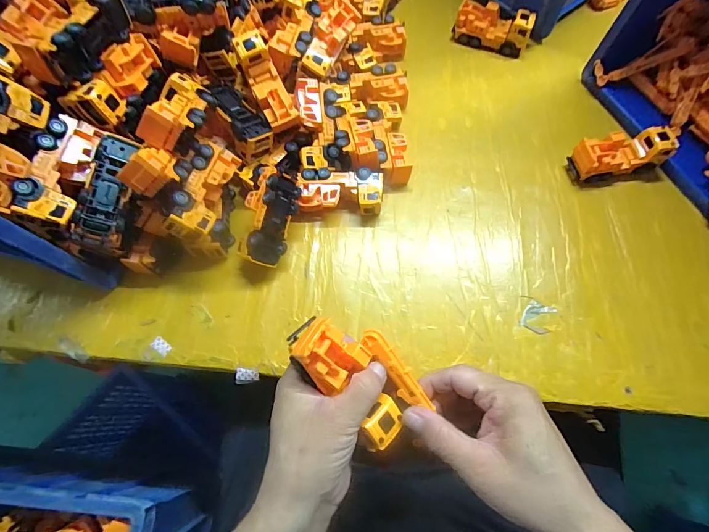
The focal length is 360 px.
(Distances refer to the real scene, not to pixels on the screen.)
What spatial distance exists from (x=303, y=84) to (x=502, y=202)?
0.270 meters

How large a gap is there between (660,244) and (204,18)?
1.849ft

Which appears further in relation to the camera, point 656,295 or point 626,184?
point 626,184

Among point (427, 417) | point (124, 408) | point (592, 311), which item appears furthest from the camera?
point (124, 408)

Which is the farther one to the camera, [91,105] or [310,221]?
[310,221]

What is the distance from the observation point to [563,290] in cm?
38.7

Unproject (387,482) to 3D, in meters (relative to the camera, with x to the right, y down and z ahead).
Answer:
(0.039, 0.255, 0.424)

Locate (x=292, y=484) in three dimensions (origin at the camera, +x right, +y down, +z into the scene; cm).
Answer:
(-4.0, 14.2, 23.4)

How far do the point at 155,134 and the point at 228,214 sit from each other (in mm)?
115

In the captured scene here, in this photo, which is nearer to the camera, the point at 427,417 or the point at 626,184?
the point at 427,417

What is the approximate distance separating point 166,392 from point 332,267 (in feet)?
1.764

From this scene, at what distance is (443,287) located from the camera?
15.45 inches

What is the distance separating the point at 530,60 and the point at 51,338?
2.286 feet

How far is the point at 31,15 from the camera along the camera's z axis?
338 mm

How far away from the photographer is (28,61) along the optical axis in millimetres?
305

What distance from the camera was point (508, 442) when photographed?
23.9cm

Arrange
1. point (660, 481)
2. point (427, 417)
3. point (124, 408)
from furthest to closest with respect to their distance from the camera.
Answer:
point (660, 481), point (124, 408), point (427, 417)

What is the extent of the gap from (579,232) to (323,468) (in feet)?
1.221

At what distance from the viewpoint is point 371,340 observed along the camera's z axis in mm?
276

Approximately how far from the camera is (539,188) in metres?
0.437

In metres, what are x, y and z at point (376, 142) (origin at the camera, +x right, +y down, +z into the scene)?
(0.026, -0.144, 0.418)

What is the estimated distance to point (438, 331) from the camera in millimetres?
375

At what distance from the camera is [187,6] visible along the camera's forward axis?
14.50 inches
